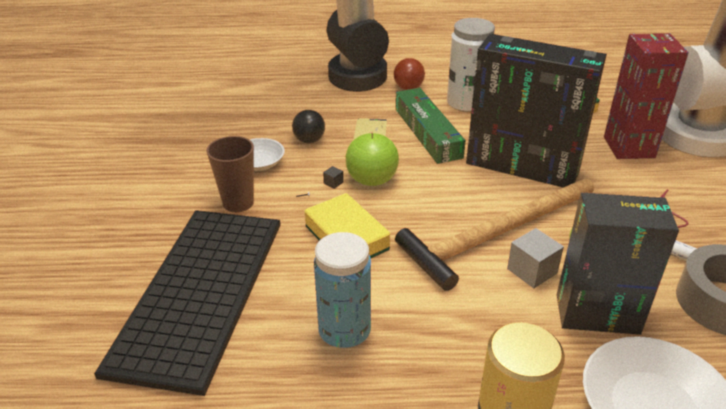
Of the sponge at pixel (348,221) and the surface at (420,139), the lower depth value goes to the sponge at pixel (348,221).
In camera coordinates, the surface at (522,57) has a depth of 0.95 meters.
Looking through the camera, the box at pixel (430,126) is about 1.12 meters away.
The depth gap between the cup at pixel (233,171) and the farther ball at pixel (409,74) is 0.31 meters.
